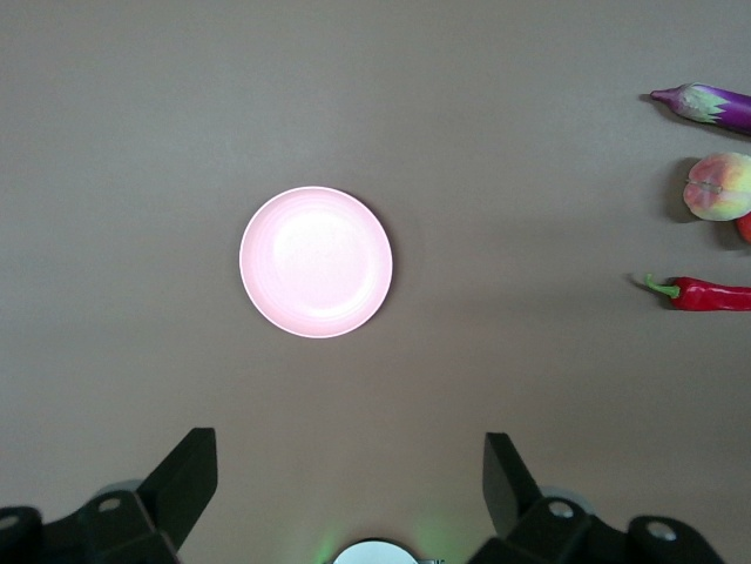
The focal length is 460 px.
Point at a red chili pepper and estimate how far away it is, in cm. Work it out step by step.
Location: (692, 294)
Endpoints: (696, 310), (699, 279)
Apparent span = √((699 - 696)² + (310 - 279)²) = 31 px
Actual span ≈ 3.9 cm
Distance = focal length · actual span / apparent span = 460 · 3.9 / 31 = 57.9 cm
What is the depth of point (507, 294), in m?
0.61
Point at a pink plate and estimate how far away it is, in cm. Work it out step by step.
Location: (317, 264)
Endpoints: (261, 207), (370, 316)
Apparent span = √((370 - 261)² + (316 - 207)²) = 154 px
Actual span ≈ 19.8 cm
Distance = focal length · actual span / apparent span = 460 · 19.8 / 154 = 59.1 cm
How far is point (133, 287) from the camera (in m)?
0.63
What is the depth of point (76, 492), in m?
0.71
